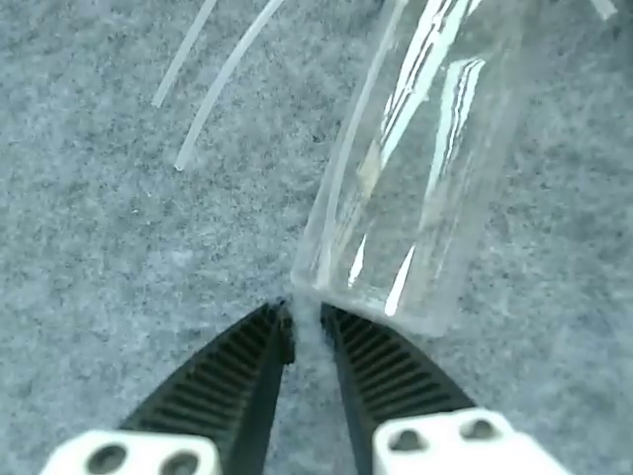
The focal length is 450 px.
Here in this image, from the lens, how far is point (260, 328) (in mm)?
119

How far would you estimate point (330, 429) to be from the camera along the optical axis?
13.5 cm

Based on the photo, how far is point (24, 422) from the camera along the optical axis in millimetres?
161

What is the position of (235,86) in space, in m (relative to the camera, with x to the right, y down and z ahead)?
(-0.027, -0.051, 0.151)

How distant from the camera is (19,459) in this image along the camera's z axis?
0.526ft

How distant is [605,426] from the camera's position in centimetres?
11.9

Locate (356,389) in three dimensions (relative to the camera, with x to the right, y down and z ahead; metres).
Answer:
(0.009, 0.032, 0.094)

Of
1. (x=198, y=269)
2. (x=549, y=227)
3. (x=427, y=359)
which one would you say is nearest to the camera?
(x=427, y=359)

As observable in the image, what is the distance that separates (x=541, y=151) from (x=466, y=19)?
4.6 centimetres

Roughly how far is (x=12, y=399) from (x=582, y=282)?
0.193m

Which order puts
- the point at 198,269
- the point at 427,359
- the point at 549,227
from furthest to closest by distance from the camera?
1. the point at 198,269
2. the point at 549,227
3. the point at 427,359

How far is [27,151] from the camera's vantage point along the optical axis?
0.170m

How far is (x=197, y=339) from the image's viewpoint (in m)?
0.148

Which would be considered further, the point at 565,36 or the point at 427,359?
the point at 565,36

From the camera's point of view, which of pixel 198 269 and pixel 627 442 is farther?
pixel 198 269

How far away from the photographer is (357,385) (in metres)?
0.095

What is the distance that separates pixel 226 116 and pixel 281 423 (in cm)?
10.1

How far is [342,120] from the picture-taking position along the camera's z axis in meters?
0.142

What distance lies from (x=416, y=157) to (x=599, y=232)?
0.054m

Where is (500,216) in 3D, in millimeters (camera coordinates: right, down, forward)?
(53, -6, 129)

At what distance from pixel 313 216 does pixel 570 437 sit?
9.4 cm

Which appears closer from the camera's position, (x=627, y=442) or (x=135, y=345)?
(x=627, y=442)

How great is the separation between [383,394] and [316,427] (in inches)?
2.11
